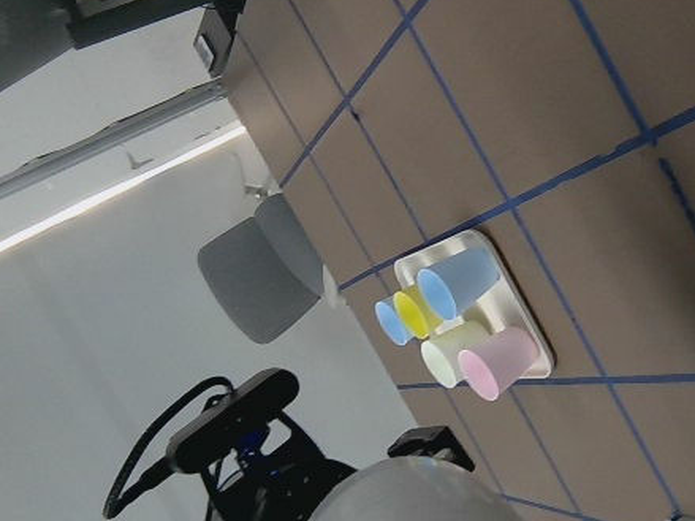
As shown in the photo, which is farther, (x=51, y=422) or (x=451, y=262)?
(x=51, y=422)

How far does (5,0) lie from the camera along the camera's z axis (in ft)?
3.746

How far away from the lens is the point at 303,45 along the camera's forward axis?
110.7 centimetres

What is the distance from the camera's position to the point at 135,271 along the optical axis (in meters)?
2.524

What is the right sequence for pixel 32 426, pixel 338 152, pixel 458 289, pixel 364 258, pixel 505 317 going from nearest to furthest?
pixel 458 289 < pixel 505 317 < pixel 338 152 < pixel 364 258 < pixel 32 426

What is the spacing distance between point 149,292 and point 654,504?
1961mm

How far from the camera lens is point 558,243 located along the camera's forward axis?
0.805 metres

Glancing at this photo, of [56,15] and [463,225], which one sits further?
[56,15]

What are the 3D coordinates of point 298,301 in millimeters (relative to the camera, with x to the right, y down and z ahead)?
(-160, 136, 2422)

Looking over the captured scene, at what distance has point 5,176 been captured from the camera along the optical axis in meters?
1.378

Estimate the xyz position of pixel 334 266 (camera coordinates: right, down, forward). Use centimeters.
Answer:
(-2.5, 1.3, 146.8)

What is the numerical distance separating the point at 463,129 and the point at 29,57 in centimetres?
81.2

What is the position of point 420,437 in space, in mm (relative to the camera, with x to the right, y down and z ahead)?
(36, 88, 359)

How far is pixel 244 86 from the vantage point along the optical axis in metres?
1.399

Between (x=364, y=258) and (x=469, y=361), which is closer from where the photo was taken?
(x=469, y=361)

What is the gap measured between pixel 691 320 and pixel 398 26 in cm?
46.2

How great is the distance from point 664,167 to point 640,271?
0.127 m

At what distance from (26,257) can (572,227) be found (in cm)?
209.2

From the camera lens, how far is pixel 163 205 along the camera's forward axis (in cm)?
257.4

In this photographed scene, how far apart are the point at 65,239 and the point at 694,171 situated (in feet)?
7.315

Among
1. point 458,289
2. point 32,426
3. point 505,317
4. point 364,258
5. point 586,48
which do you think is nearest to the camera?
point 586,48

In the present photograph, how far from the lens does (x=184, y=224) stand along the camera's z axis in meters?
2.588

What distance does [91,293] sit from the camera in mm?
2477
